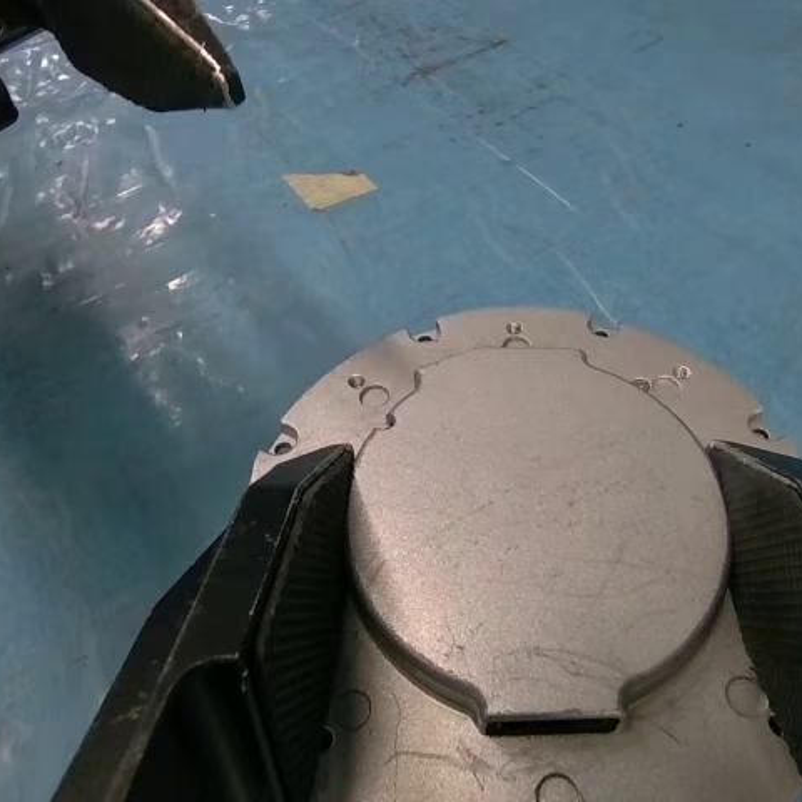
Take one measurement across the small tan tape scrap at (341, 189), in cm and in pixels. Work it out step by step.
Physical span: about 2.9 cm
Edge pixels: (295, 192), (377, 188)
Apparent span = sqrt((377 - 295)^2 + (192 - 188)^2) = 82 px
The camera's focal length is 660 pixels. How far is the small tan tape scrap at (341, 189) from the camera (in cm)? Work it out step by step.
Depth = focal length * physical span / apparent span = 660 * 2.9 / 82 = 23.3 cm
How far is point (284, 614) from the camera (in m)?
0.068
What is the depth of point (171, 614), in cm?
6.4
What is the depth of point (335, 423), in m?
0.108
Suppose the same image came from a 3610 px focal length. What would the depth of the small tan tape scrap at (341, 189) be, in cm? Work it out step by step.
Depth = focal length * physical span / apparent span = 3610 * 2.9 / 82 = 127.7 cm
